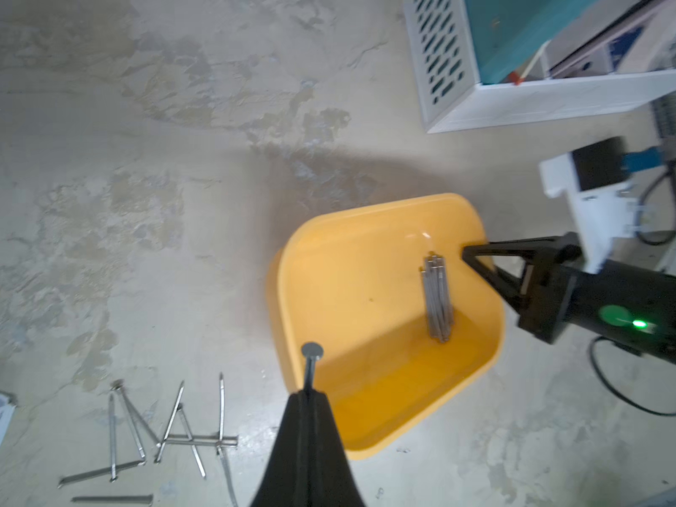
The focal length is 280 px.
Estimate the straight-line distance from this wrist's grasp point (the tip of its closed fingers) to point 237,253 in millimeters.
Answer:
235

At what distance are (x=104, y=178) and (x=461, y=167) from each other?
41.1 cm

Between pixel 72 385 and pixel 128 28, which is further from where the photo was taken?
pixel 128 28

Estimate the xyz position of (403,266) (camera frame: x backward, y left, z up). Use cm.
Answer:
(-34.8, -7.6, -1.4)

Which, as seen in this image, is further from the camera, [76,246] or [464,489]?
[464,489]

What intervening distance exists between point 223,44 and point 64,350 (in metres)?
0.347

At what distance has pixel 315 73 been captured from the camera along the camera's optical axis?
33.4cm

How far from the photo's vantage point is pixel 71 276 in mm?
261

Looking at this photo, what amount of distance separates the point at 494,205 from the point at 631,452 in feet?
1.160

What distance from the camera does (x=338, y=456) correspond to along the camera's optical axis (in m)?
0.069

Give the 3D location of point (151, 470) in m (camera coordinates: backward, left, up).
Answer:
(-0.271, 0.187, -0.202)

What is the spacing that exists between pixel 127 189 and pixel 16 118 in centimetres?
12.6

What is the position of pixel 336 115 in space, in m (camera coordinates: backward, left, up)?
(-0.337, 0.003, 0.155)

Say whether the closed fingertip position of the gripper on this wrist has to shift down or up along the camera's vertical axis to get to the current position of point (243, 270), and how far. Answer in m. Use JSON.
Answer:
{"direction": "up", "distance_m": 0.032}

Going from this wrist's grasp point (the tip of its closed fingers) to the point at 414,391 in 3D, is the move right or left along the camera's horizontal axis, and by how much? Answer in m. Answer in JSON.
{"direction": "right", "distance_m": 0.080}

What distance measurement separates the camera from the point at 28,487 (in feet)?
0.803

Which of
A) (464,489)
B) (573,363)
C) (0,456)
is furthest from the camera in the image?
(573,363)

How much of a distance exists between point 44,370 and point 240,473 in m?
0.216

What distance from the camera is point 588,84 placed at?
33.5 cm

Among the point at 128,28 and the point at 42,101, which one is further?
the point at 128,28

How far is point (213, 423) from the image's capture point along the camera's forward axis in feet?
0.943

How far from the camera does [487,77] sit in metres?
0.299

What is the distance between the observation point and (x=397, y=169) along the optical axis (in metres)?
0.352

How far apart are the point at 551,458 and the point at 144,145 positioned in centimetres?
59.2

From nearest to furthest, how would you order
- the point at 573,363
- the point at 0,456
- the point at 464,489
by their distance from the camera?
the point at 0,456, the point at 464,489, the point at 573,363

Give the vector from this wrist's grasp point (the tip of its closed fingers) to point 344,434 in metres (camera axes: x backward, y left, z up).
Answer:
(-0.150, -0.013, -0.096)

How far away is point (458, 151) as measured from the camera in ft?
1.226
